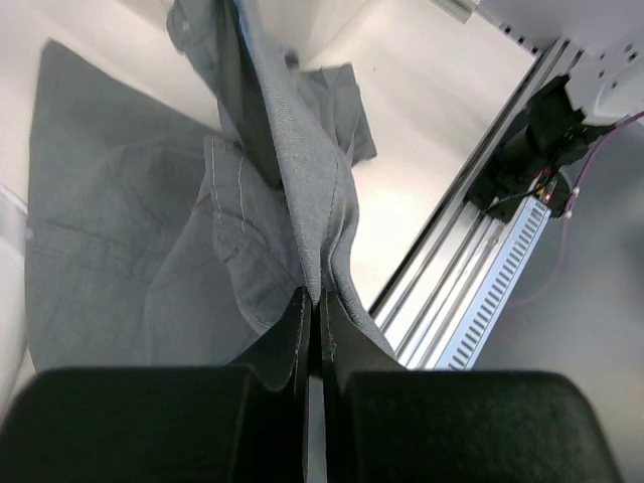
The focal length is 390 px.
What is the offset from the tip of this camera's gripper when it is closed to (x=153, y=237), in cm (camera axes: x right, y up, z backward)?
(-18.6, 2.7, -28.2)

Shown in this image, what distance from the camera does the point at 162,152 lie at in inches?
18.27

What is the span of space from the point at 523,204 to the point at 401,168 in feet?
0.616

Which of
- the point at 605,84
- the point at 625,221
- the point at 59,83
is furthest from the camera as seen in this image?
the point at 625,221

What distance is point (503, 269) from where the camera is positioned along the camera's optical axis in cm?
51.8

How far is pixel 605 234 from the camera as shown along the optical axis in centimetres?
57.7

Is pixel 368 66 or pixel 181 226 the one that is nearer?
pixel 181 226

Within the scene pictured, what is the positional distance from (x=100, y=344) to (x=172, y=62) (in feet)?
1.170

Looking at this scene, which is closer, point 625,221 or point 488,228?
point 488,228

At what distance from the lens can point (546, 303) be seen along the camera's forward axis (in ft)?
1.700

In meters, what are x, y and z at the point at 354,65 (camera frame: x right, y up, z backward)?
(0.045, 0.262, -0.569)

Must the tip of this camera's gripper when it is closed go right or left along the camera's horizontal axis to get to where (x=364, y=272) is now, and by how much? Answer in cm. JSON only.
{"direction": "right", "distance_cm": 5.2}

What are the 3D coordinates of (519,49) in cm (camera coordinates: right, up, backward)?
(33.5, 33.4, -66.3)

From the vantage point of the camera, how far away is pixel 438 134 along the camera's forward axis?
56.5 cm

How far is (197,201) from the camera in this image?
1.442 feet

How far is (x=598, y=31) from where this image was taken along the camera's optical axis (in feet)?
2.171

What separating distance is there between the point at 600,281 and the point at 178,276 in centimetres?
56.1

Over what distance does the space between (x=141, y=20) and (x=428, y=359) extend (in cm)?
56.8

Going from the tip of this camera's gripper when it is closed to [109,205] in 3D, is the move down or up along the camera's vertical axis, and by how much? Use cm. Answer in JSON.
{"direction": "up", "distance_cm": 6.3}

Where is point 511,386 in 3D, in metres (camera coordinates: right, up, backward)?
(0.016, -0.012, -0.033)

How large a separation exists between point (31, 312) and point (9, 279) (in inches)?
1.45

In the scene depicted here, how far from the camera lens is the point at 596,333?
521mm

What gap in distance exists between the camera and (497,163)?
1.816 ft

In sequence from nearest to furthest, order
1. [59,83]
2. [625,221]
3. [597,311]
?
[59,83] → [597,311] → [625,221]

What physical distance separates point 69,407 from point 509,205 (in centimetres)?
58.1

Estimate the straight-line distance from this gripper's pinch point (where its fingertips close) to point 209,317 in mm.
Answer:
278

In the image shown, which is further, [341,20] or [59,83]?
[341,20]
